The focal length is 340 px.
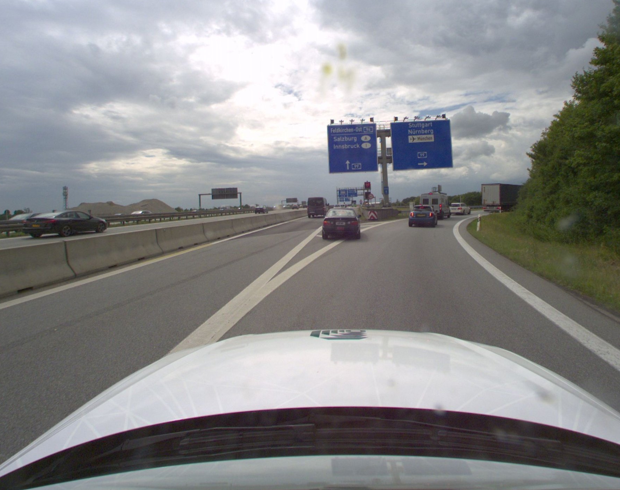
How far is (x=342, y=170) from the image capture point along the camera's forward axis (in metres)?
38.5

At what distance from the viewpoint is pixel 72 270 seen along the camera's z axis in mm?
7984

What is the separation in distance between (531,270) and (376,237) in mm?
8154

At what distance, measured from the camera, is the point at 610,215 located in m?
10.4

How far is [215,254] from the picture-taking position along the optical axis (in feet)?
36.0

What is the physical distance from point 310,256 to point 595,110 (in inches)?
428

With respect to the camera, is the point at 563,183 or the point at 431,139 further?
the point at 431,139

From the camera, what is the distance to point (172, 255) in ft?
36.9

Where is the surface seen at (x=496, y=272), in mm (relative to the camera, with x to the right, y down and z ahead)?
(4102, 583, 7254)

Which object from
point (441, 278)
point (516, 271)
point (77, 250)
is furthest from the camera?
point (77, 250)

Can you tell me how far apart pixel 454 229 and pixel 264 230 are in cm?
1137

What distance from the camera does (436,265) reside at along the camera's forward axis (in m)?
8.24

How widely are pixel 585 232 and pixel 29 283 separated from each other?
1675 cm

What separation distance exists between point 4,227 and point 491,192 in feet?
161

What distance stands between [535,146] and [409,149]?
21.1m

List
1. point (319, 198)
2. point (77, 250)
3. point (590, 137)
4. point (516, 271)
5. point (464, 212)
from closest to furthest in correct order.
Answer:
point (516, 271) < point (77, 250) < point (590, 137) < point (319, 198) < point (464, 212)

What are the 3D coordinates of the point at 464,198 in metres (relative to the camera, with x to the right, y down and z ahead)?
(32.32, -9.45, 67.93)

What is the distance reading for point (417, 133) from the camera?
122ft

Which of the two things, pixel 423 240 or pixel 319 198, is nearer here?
pixel 423 240

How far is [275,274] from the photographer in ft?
25.0

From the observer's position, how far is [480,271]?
7.35m

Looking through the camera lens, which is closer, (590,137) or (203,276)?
(203,276)

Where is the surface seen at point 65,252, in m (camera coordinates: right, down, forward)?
(-5.33, 0.12, 7.93)
